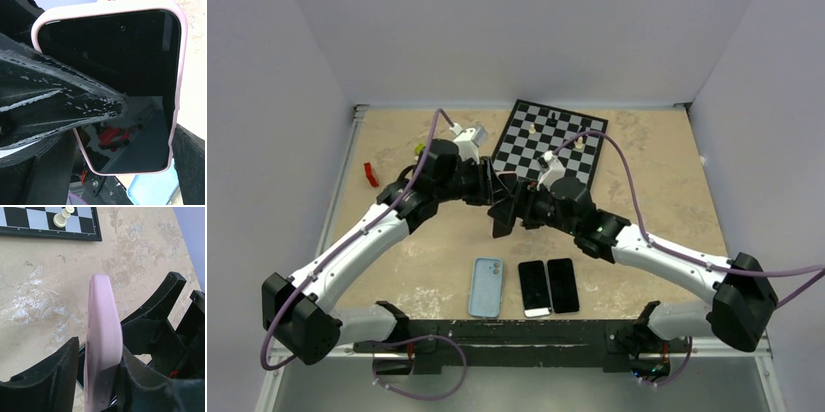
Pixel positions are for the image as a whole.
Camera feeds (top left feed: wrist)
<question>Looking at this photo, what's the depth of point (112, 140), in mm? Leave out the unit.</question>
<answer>132</answer>
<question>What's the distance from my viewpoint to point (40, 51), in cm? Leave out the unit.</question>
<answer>9.7</answer>
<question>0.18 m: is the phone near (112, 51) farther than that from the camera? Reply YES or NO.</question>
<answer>NO</answer>
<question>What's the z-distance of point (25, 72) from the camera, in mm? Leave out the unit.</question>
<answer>93</answer>
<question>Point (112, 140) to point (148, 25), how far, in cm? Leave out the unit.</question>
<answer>8.1</answer>
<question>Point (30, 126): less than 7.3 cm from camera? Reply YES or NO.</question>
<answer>NO</answer>
